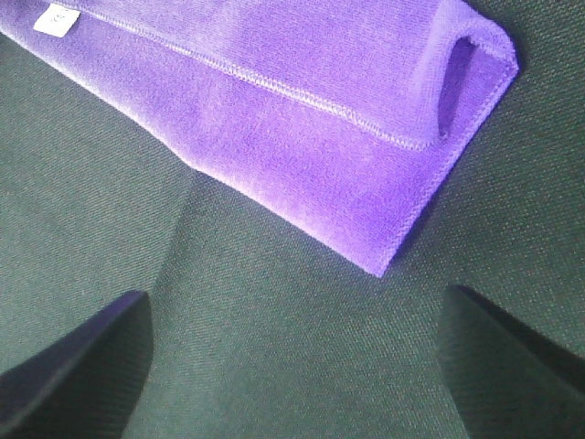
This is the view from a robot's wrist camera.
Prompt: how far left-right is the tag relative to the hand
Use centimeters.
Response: About 14.1 cm to the left.

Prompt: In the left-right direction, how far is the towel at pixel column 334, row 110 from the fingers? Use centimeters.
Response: 2.3 cm to the right.

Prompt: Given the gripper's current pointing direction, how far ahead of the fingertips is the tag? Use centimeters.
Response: About 20.5 cm.

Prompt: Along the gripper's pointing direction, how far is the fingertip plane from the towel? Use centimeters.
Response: 12.5 cm more.

